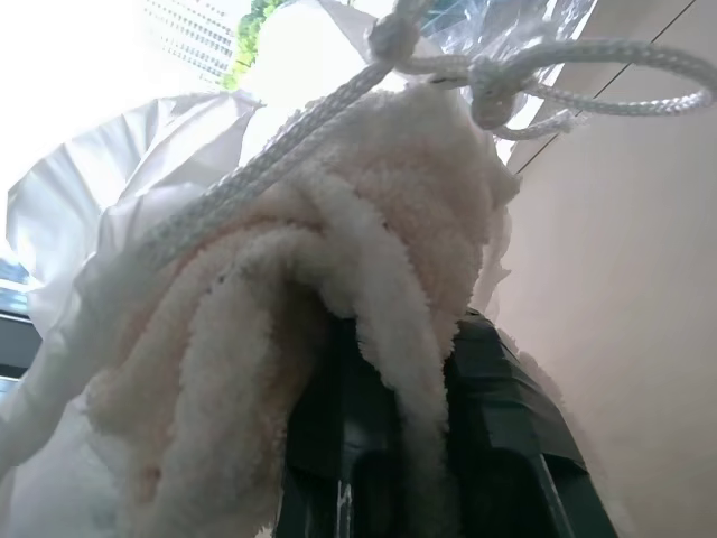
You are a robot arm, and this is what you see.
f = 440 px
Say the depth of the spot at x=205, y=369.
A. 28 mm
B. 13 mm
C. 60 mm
C
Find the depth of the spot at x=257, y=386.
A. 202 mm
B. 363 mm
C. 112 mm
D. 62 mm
D
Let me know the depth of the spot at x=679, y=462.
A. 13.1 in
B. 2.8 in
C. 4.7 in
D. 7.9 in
C
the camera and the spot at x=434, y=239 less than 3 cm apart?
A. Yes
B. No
B
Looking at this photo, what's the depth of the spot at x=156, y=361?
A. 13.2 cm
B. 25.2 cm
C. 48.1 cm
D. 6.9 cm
D
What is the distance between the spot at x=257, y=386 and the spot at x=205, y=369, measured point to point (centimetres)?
0.7 cm.
